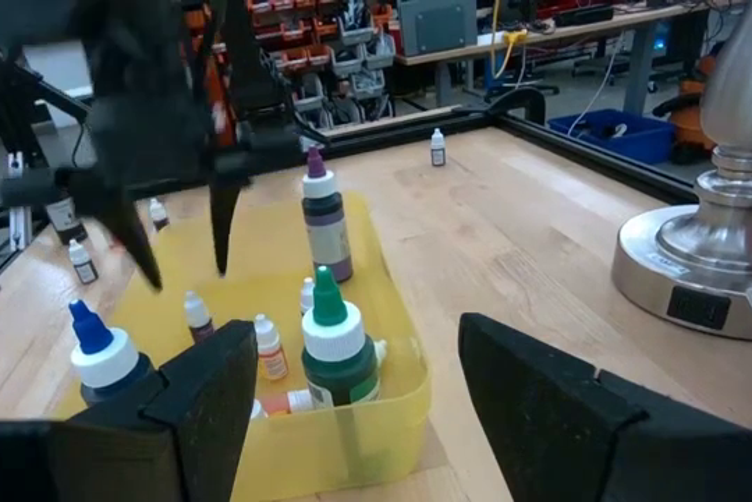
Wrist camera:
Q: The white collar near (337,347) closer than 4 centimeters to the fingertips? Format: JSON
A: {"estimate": false}
